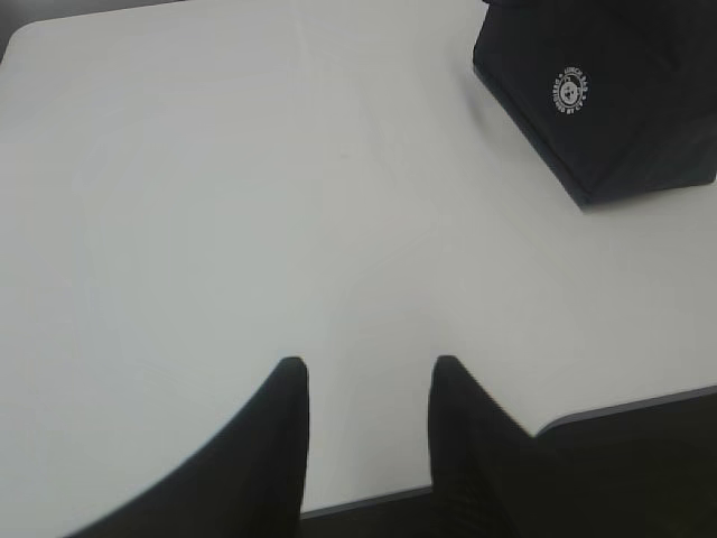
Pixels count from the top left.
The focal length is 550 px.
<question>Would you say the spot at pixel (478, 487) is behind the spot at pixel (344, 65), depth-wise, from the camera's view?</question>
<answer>no</answer>
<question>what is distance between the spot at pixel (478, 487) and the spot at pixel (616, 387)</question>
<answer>24.7 cm</answer>
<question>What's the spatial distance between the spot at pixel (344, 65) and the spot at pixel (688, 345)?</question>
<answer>33.0 cm</answer>
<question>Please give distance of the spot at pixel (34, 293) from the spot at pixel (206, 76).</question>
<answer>22.3 cm</answer>
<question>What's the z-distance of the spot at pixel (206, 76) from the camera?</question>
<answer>45.7 cm</answer>
